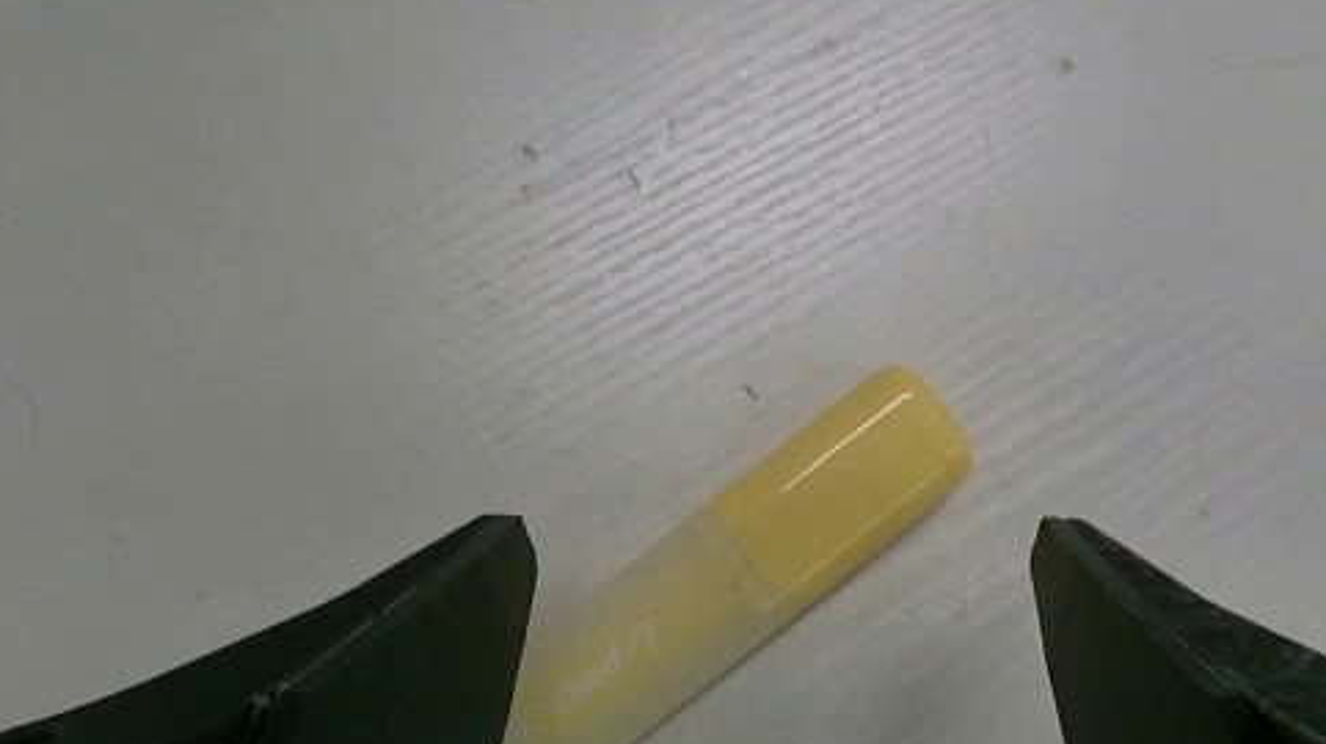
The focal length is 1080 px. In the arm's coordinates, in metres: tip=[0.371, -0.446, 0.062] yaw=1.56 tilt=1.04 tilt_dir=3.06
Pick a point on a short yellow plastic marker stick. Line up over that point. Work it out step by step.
Short yellow plastic marker stick: at (828, 491)
Spot straight below the gripper: (764, 545)
Offset right in the image ≈ 0.011 m
Offset up in the image ≈ 0.008 m
Image right, in the arm's axes = (cos(yaw), sin(yaw)) = (cos(1.56), sin(1.56)) = (0.011, 1.000)
Image up, in the arm's axes = (-sin(yaw), cos(yaw)) = (-1.000, 0.011)
Move = offset right * image right + offset up * image up = 0.011 * (0.011, 1.000) + 0.008 * (-1.000, 0.011) = (-0.008, 0.011) m
Target = tip + move = (0.371, -0.446) + (-0.008, 0.011) = (0.363, -0.435) m
Distance to move = sqrt((-0.008)^2 + 0.011^2) = 0.014 m
Lined up to begin with (within 0.02 m)? 0.014 < 0.02, so yes
